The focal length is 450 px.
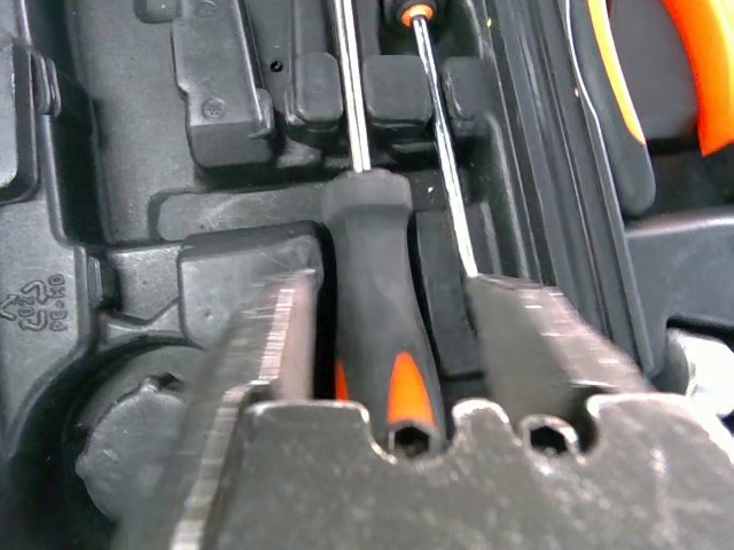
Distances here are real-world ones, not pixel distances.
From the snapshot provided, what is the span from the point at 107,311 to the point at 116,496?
44 mm

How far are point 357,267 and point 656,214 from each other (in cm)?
9.2

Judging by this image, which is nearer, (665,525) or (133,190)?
(665,525)

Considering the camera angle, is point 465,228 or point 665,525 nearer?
point 665,525

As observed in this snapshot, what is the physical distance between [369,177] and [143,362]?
0.077 m

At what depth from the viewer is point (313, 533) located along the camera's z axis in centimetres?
3.7

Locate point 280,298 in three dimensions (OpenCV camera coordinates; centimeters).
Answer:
(-1.4, 0.4, 7.7)

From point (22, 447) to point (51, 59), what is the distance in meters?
0.104

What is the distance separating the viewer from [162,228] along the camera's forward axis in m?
0.131

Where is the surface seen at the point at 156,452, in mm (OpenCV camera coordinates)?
(-49, 43, 107)

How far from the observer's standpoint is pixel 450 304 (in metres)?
0.123

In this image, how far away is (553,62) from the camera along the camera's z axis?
12.2 cm

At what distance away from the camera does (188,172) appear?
0.438 feet

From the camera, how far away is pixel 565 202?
117 millimetres

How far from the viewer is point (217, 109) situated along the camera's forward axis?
0.117 metres

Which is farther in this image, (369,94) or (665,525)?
(369,94)

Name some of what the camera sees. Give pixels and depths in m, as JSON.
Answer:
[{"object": "black-and-orange screwdriver handle", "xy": [373, 298], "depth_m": 0.089}]

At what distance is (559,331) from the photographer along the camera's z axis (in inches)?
2.59
